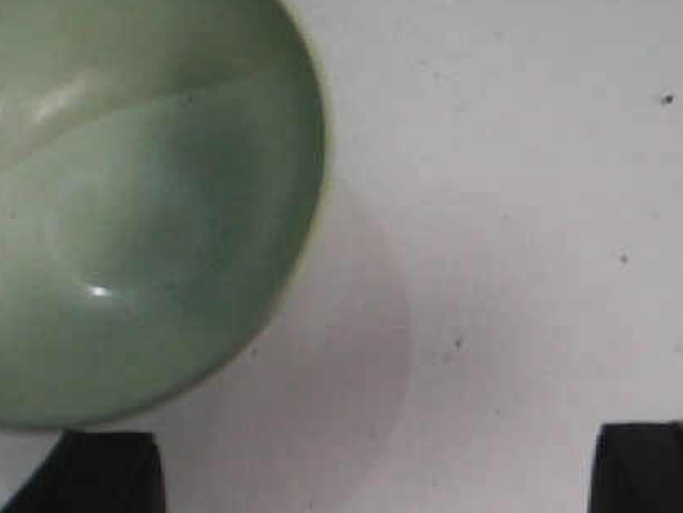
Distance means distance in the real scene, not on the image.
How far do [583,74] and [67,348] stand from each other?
0.19 meters

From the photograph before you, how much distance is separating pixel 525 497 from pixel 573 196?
9.5cm

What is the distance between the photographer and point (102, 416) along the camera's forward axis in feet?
0.71

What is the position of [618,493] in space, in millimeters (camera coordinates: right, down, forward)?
(34, 29, 101)

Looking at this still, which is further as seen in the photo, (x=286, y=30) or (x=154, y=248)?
(x=154, y=248)

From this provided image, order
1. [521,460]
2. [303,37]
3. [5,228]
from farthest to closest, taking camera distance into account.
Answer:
[5,228] > [521,460] > [303,37]

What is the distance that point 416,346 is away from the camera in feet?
0.83

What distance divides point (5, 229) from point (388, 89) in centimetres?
13.2

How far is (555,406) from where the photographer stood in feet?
0.82

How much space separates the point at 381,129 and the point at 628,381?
4.40 inches

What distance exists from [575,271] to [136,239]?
140mm

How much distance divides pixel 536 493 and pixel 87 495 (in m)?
0.18

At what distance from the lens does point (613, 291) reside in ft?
0.84

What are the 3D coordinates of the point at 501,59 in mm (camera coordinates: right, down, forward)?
(54, -66, 276)

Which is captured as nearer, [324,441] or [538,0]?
[324,441]

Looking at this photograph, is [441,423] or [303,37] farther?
[441,423]

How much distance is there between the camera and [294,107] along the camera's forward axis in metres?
0.24

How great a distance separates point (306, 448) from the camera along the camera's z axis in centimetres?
24.9

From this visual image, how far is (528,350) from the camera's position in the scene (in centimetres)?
25.3

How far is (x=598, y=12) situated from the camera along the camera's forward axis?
0.28 meters

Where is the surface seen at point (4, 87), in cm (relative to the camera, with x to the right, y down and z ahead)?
(-11.0, -5.5, 27.4)

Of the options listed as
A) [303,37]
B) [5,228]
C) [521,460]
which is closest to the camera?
[303,37]

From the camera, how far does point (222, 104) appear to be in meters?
0.27
